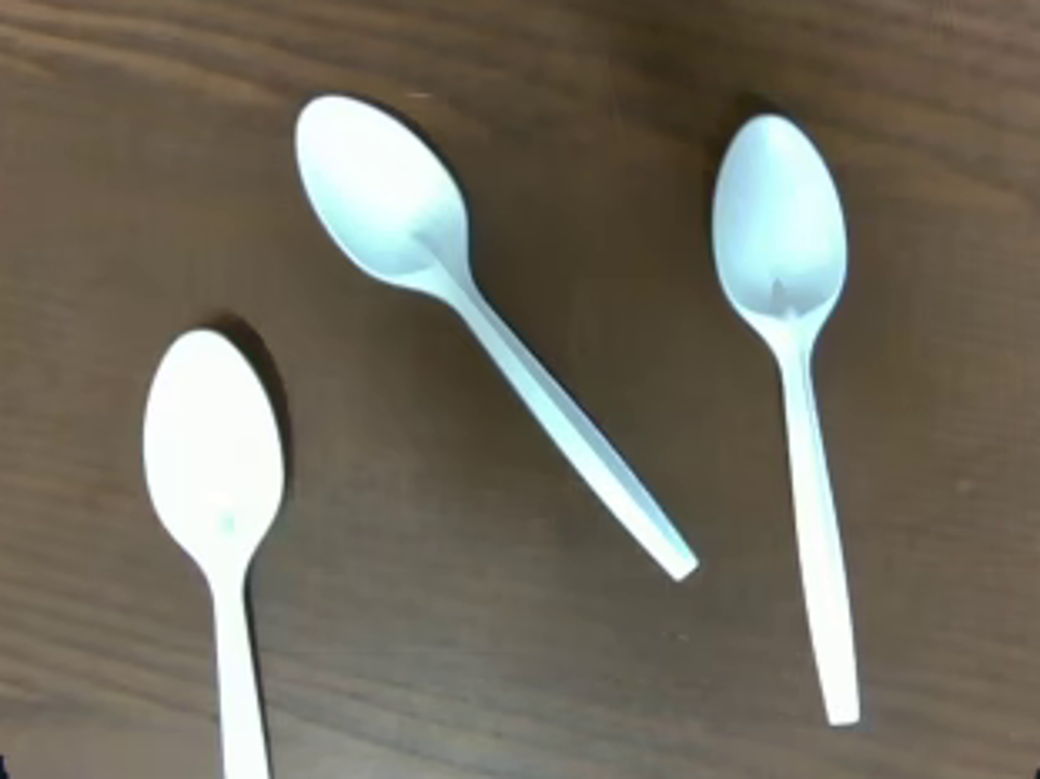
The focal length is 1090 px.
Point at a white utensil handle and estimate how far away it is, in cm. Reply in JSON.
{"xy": [586, 453], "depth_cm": 30.6}
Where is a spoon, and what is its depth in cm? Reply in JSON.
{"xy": [386, 202], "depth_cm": 31.0}
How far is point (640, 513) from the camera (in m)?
0.304
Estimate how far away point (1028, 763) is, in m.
0.293
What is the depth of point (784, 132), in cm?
30.6
